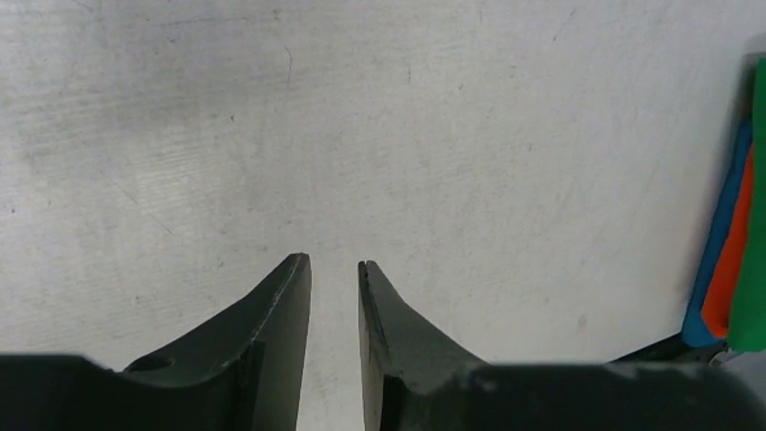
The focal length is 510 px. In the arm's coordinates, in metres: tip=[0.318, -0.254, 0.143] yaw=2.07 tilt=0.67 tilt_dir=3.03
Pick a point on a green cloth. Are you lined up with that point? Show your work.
Green cloth: at (747, 328)
Spot straight below the gripper: (240, 167)
Gap right in the image ≈ 0.395 m
Gap up in the image ≈ -0.165 m
Image right, in the arm's axes = (cos(yaw), sin(yaw)) = (cos(2.07), sin(2.07)) = (-0.479, 0.878)
Image up, in the arm's axes = (-sin(yaw), cos(yaw)) = (-0.878, -0.479)
Move = gap right * image right + gap up * image up = 0.395 * (-0.479, 0.878) + (-0.165) * (-0.878, -0.479) = (-0.044, 0.426) m
Goal = tip + move = (0.318, -0.254) + (-0.044, 0.426) = (0.274, 0.172) m
Distance to move = sqrt((-0.044)^2 + 0.426^2) = 0.428 m
Lined up (within 0.02 m)? 0.428 >= 0.02, so no
